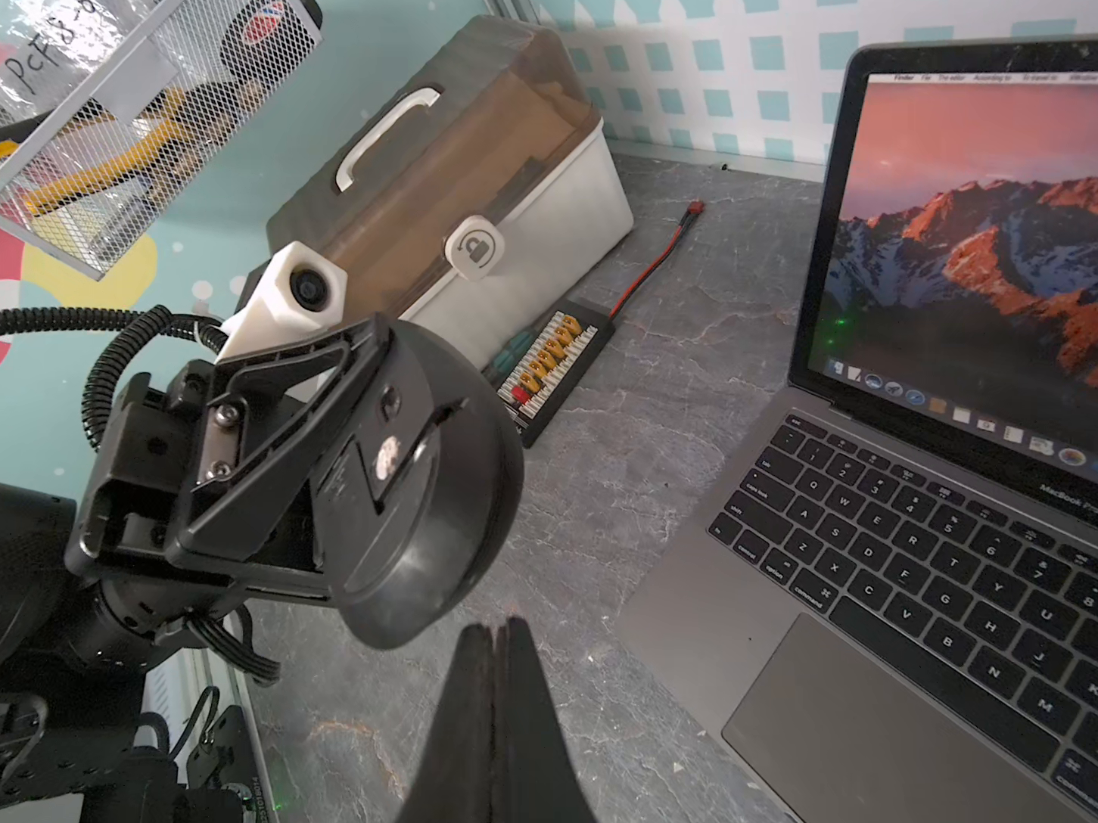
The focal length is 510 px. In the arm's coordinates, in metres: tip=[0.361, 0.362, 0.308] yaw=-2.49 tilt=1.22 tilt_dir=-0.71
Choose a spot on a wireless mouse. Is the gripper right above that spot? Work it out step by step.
Wireless mouse: pixel (430, 517)
Where the gripper would land: (752, 783)
Error right in the picture ≈ -0.007 m
Error up in the picture ≈ 0.023 m
Picture right, in the arm's axes = (cos(yaw), sin(yaw)) = (cos(-2.49), sin(-2.49)) = (-0.795, -0.606)
Picture up, in the arm's axes = (-sin(yaw), cos(yaw)) = (0.606, -0.795)
Move = error right × picture right + error up × picture up = -0.007 × (-0.795, -0.606) + 0.023 × (0.606, -0.795) = (0.020, -0.014) m
Goal = tip + move = (0.361, 0.362) + (0.020, -0.014) = (0.381, 0.348) m
Length of the move = √(0.020² + (-0.014)²) = 0.024 m
Lined up (within 0.02 m)? 0.024 ≥ 0.02, so no
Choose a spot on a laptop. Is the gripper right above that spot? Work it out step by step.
Laptop: pixel (957, 563)
Where the gripper would land: (752, 783)
Error right in the picture ≈ 0.137 m
Error up in the picture ≈ 0.088 m
Picture right, in the arm's axes = (cos(yaw), sin(yaw)) = (cos(-2.49), sin(-2.49)) = (-0.795, -0.606)
Picture up, in the arm's axes = (-sin(yaw), cos(yaw)) = (0.606, -0.795)
Move = error right × picture right + error up × picture up = 0.137 × (-0.795, -0.606) + 0.088 × (0.606, -0.795) = (-0.056, -0.153) m
Goal = tip + move = (0.361, 0.362) + (-0.056, -0.153) = (0.305, 0.209) m
Length of the move = √((-0.056)² + (-0.153)²) = 0.163 m
Lined up (within 0.02 m)? 0.163 ≥ 0.02, so no
